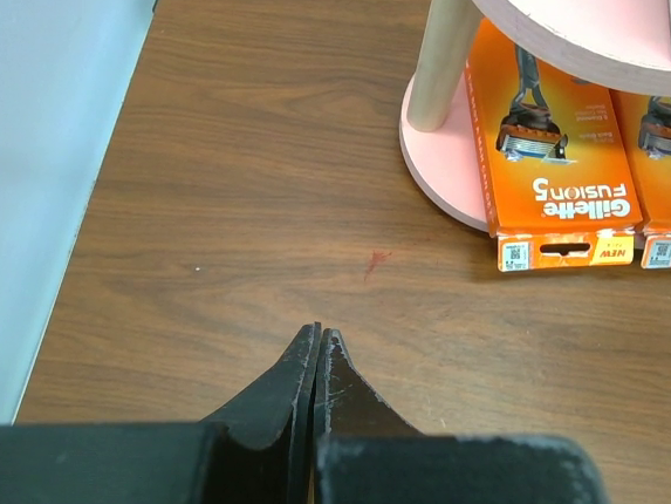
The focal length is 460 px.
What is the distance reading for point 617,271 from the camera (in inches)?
13.57

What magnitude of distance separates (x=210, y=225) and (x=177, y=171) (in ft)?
0.186

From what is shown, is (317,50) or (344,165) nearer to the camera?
(344,165)

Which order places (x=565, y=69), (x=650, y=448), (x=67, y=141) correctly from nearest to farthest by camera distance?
(x=565, y=69)
(x=650, y=448)
(x=67, y=141)

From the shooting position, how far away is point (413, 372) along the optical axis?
0.324 m

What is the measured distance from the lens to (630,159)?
0.317 m

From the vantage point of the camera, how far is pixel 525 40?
0.614ft

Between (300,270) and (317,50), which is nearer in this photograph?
(300,270)

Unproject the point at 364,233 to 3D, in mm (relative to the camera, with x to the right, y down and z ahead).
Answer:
(23, -14, 358)

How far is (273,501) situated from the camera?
52 millimetres

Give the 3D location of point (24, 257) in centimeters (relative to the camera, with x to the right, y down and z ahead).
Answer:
(-23.5, 0.4, 34.8)

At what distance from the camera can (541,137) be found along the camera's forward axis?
0.322m

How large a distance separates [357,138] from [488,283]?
159 mm

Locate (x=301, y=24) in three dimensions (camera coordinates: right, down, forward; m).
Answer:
(-0.031, -0.210, 0.424)

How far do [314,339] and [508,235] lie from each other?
21.6 centimetres

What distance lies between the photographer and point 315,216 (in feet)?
1.192

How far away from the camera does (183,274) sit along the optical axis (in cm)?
35.0

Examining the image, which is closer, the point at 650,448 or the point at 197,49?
the point at 650,448

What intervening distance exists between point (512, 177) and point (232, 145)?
0.223 m

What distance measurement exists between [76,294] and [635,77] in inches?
14.58

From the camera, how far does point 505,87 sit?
337mm

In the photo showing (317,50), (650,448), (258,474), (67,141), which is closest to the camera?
(258,474)

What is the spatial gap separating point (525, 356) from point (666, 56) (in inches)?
8.53
